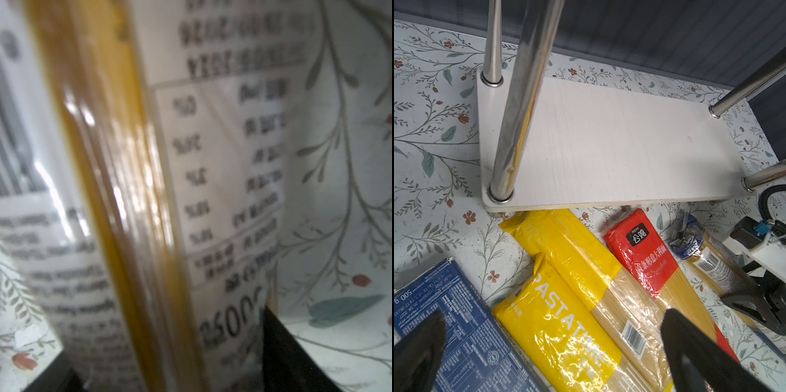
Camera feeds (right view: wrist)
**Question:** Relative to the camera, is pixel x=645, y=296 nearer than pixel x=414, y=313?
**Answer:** No.

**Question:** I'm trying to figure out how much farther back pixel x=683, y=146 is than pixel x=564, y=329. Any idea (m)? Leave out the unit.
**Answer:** 0.169

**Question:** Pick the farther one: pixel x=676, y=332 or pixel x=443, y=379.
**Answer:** pixel x=443, y=379

